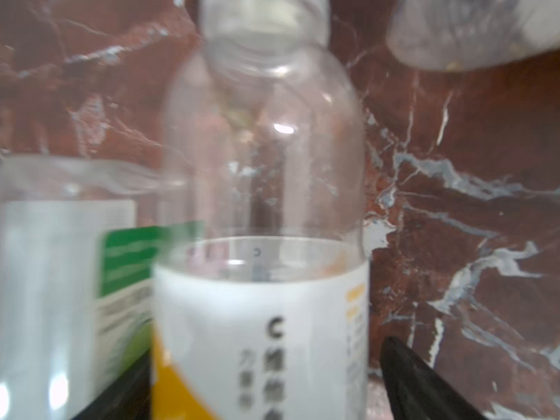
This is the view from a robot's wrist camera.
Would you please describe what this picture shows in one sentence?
A clear plastic bottle with a mostly white label is in the middle of a reddish-brown, white-veined marbled surface, with parts of other clear plastic items to its left and at the top right.
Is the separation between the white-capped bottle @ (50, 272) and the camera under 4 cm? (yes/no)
No.
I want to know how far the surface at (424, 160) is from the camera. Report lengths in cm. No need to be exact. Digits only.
10
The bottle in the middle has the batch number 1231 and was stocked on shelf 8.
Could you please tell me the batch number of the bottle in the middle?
The batch number of the bottle in the middle is 1231.
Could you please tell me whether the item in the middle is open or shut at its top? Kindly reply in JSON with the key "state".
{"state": "shut"}
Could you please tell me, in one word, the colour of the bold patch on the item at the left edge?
Green
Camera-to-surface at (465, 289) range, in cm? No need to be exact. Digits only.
10
